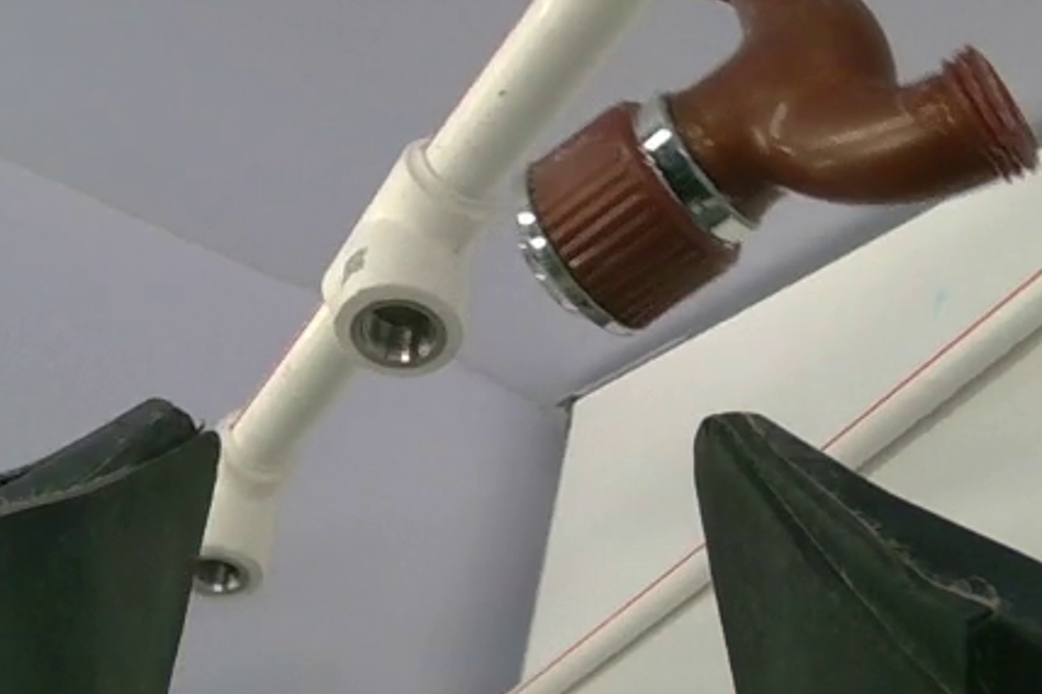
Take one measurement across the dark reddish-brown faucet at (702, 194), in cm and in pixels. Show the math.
Actual span ≈ 6.8 cm
Opposite edges: (585, 314), (876, 19)
Span in the image = sqrt((876 - 585)^2 + (314 - 19)^2) = 414 px
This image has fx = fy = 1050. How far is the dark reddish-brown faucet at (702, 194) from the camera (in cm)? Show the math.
Depth = focal length * actual span / span in the image = 1050 * 6.8 / 414 = 17.2 cm
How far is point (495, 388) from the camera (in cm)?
108.3
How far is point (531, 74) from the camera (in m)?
0.277
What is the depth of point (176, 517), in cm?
13.2
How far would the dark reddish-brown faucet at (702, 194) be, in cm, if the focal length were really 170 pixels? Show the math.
Depth = focal length * actual span / span in the image = 170 * 6.8 / 414 = 2.8 cm
